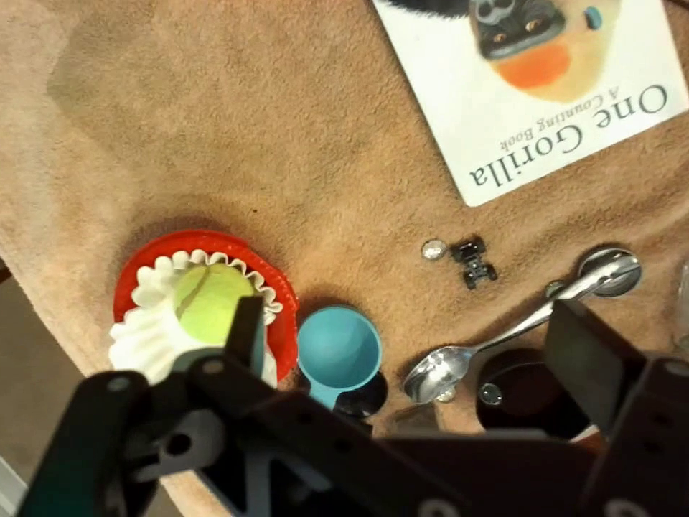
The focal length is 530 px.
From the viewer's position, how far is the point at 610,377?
0.132m

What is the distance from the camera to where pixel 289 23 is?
364mm

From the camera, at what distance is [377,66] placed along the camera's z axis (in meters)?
0.371

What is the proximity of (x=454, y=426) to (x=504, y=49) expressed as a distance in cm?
31.2

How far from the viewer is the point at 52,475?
0.263 feet

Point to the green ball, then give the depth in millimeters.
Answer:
(208, 306), 374 millimeters

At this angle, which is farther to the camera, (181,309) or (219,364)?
(181,309)

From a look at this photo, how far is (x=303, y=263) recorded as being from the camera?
0.420 meters

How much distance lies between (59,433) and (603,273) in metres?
0.403

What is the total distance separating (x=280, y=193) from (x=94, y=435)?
32.7 cm

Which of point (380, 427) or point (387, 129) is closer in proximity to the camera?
point (387, 129)

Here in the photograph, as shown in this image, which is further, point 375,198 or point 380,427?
point 380,427

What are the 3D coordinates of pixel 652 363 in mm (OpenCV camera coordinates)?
(69, 24, 124)

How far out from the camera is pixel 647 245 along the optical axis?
1.358ft

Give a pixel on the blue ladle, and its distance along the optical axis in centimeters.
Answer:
[339,345], 44.0 centimeters

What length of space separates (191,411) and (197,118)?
32.1cm

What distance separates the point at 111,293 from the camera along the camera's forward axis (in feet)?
1.469

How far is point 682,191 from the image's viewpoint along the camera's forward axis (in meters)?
0.400

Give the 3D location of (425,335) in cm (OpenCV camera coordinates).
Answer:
(6.7, 6.4, 44.4)
